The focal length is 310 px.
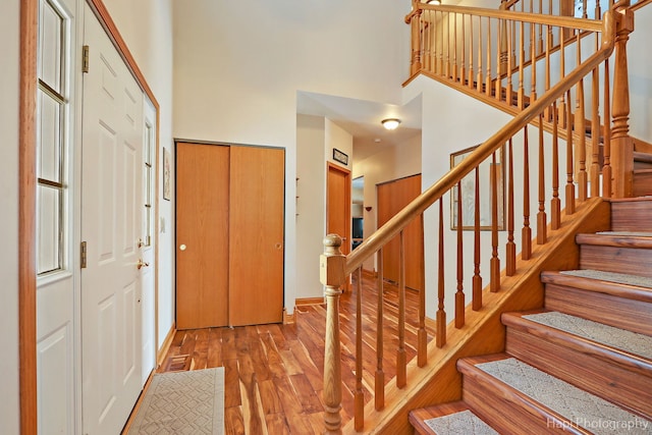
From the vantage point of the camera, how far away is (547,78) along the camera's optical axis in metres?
2.21

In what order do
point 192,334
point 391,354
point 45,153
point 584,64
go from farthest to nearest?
point 192,334
point 391,354
point 584,64
point 45,153

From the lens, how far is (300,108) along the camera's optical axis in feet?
13.4

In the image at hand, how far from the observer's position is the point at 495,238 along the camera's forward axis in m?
1.55

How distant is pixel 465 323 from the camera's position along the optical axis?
150cm

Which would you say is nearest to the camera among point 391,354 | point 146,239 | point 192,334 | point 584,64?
point 584,64

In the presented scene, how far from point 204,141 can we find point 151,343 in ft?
6.65

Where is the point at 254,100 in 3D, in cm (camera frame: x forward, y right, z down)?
(344, -80, -130)

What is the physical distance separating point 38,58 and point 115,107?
576mm

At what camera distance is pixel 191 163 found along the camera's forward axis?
3.29 metres

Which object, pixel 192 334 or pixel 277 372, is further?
pixel 192 334

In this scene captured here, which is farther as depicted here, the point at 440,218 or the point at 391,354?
the point at 391,354

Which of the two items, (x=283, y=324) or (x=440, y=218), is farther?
(x=283, y=324)

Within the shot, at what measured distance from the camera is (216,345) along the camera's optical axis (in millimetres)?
2873

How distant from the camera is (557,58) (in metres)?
2.80

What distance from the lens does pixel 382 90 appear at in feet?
12.7

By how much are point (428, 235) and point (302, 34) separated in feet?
8.93

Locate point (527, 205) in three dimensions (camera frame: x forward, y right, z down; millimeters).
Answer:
(1606, 1042, -63)

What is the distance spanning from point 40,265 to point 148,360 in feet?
4.85

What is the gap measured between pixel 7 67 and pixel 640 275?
2.32 metres

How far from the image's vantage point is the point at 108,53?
4.77 ft

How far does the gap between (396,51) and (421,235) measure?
132 inches

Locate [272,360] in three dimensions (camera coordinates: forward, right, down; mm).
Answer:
(2580, -445, 1186)
